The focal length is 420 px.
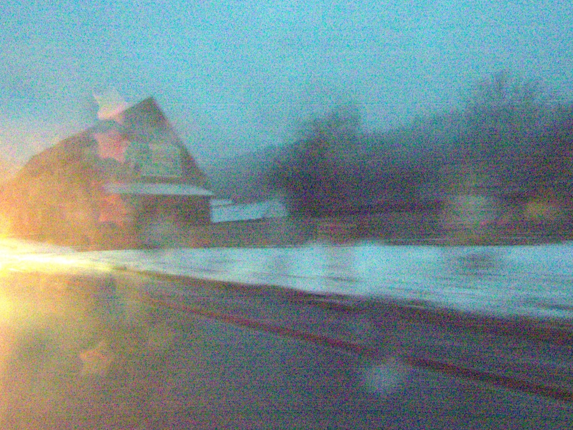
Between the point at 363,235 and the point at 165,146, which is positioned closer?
the point at 363,235

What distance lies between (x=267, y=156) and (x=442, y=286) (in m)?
23.7

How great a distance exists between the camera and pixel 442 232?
51.6 ft

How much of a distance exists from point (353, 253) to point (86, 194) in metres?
25.9

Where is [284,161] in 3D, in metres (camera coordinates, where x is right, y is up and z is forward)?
(-0.13, 3.56, 28.75)

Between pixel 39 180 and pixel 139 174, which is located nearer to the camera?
pixel 139 174

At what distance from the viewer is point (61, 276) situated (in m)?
12.5

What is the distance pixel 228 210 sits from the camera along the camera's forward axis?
207 ft

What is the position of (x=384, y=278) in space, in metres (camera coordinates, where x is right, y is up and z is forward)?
(1.89, -1.18, 7.97)

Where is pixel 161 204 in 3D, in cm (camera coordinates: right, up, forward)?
(-979, 81, 3369)

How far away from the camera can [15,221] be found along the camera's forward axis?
45.9 meters

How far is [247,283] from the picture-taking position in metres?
8.84

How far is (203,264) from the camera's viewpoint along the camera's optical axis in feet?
41.0

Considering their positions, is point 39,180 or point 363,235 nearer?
point 363,235

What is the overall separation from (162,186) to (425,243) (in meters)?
24.4

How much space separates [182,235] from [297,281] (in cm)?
2096

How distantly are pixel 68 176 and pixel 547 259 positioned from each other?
35459 mm

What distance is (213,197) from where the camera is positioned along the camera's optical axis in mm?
36708

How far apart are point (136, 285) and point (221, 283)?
2.30 meters

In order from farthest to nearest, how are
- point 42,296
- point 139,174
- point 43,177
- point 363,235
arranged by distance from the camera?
point 43,177, point 139,174, point 363,235, point 42,296

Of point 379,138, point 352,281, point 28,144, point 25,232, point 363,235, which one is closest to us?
point 28,144

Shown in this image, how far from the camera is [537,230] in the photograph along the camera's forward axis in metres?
13.4

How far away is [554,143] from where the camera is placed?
2881cm
